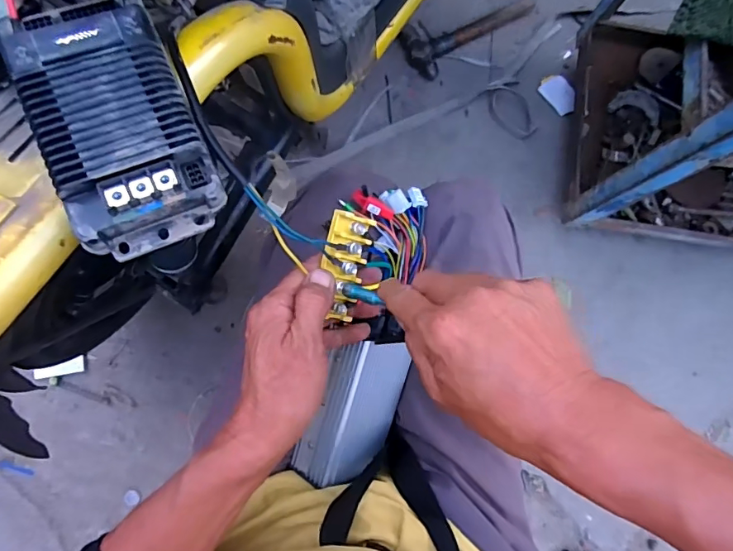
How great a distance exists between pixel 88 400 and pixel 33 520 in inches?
7.70

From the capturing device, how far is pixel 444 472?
0.48 meters

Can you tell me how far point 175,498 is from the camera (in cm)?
31.6

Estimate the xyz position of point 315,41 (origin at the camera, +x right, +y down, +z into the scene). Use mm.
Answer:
(-54, -244, 506)

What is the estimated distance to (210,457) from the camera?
0.32 m

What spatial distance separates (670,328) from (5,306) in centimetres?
102.6

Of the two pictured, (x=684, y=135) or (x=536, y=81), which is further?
(x=536, y=81)

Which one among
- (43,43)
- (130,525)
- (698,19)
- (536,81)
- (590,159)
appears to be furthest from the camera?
(536,81)

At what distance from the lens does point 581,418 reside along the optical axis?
25.8 centimetres

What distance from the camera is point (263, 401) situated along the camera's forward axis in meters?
0.33

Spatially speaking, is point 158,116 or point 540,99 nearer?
point 158,116

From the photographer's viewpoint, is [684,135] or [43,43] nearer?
[43,43]

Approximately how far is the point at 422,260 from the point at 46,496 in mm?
737

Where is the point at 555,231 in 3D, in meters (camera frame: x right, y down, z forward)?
(0.367, -0.087, 0.970)

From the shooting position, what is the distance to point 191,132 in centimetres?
29.2

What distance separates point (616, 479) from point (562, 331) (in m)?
0.08

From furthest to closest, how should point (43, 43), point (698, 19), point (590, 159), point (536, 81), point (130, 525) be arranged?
point (536, 81)
point (590, 159)
point (698, 19)
point (130, 525)
point (43, 43)

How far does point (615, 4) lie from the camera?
0.82 meters

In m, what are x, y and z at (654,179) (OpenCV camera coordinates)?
(0.383, -0.128, 0.669)

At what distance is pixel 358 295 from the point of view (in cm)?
37.2

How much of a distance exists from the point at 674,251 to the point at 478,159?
0.40 metres

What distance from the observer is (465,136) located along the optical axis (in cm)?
97.1

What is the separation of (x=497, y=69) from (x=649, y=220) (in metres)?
0.40
